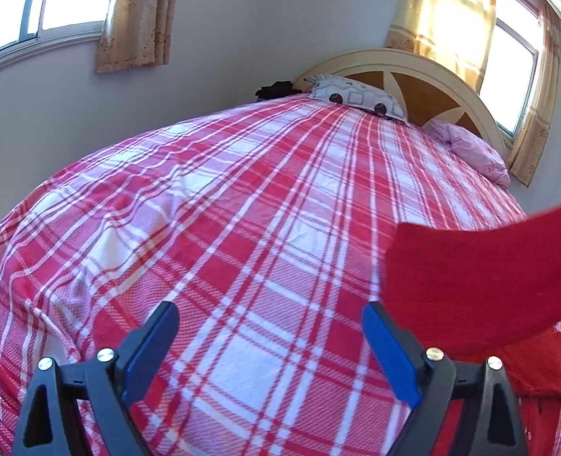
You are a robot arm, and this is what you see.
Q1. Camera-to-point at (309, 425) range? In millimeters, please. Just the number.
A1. 126

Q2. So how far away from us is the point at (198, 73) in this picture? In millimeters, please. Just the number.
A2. 1277

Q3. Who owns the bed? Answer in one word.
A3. Unknown

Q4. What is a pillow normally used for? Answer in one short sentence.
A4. It is used to support the head while resting or sleeping.

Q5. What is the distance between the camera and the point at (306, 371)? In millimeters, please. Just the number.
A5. 158

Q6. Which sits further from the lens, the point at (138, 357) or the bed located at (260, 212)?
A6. bed located at (260, 212)

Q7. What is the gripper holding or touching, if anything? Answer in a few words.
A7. A red cloth, at the right gripper.

